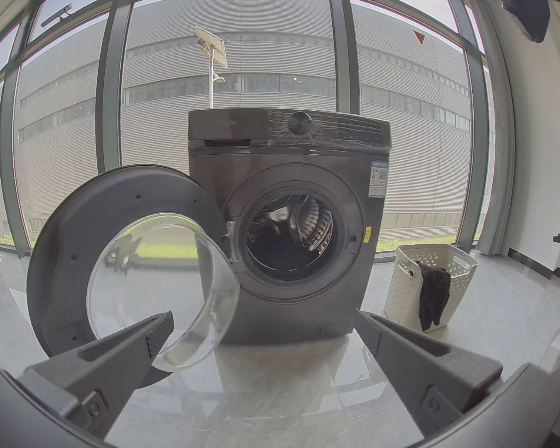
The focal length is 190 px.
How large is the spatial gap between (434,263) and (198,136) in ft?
3.957

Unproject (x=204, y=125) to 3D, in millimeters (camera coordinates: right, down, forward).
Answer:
(-188, -252, 432)

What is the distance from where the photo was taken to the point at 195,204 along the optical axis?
37.1cm

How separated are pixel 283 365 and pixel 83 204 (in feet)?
2.514

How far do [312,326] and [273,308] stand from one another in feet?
0.625

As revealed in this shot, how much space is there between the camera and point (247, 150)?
18.55 inches

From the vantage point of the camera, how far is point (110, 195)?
0.666ft

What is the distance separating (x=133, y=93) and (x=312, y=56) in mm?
1170

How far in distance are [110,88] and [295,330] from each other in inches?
64.73

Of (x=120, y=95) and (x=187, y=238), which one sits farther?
(x=120, y=95)

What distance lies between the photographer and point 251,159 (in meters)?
0.480

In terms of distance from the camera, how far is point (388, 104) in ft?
3.498

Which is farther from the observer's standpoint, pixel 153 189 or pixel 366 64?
pixel 366 64

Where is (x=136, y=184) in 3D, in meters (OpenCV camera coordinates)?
(-0.216, -0.059, 0.240)

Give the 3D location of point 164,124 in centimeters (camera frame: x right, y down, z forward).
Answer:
(-69.5, -61.0, 95.8)

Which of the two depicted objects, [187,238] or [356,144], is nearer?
[187,238]

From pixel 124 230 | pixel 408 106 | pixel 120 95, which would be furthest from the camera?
pixel 408 106

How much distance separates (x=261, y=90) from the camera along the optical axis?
3.234 ft

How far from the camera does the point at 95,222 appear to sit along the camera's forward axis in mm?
187

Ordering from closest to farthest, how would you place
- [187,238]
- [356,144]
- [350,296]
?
[187,238]
[356,144]
[350,296]

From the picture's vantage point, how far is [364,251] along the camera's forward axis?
0.622 m

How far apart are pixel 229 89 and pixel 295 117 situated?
0.794m

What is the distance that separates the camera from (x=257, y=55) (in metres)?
0.917
